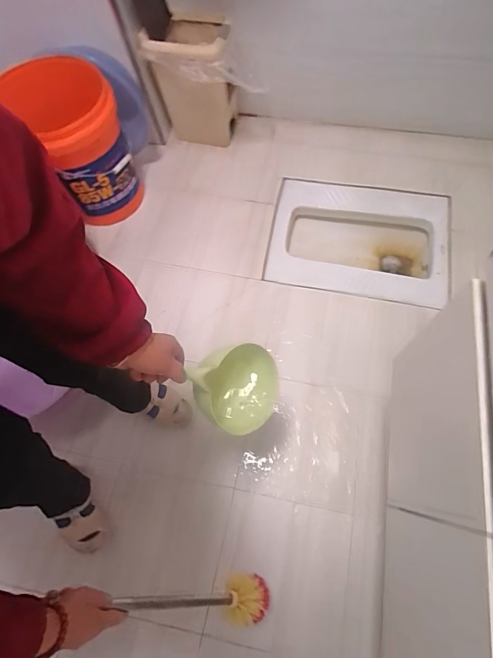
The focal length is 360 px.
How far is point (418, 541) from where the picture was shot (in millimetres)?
828

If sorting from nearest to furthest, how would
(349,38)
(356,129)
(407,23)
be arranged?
(407,23), (349,38), (356,129)

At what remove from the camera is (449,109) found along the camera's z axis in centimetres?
121.6

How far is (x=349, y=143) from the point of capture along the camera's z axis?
1.321 metres

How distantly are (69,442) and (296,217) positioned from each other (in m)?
0.985

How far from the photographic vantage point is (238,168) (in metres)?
1.364

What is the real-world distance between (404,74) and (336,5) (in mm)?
296

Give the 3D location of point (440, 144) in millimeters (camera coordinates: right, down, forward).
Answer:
(723, -685, 1287)

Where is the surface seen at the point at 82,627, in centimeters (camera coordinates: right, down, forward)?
(-20.8, 38.4, 49.2)

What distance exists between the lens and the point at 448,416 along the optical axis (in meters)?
0.922

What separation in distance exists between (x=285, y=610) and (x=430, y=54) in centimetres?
157.9

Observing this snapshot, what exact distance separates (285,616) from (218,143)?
1.448 metres

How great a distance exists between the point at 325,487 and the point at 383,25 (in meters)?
1.329

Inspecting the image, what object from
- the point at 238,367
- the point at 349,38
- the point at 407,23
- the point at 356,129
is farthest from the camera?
the point at 356,129

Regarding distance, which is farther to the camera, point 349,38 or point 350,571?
point 349,38

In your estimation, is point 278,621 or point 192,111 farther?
point 192,111

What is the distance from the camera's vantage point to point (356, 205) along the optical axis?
49.65 inches

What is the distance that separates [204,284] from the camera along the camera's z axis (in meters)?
1.183

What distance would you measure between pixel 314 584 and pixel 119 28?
1578 millimetres

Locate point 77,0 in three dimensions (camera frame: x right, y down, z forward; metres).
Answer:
(-0.464, -0.909, 1.038)

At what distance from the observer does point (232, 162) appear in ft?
4.465

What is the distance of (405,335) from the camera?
41.06 inches

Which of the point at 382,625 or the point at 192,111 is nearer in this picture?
the point at 382,625
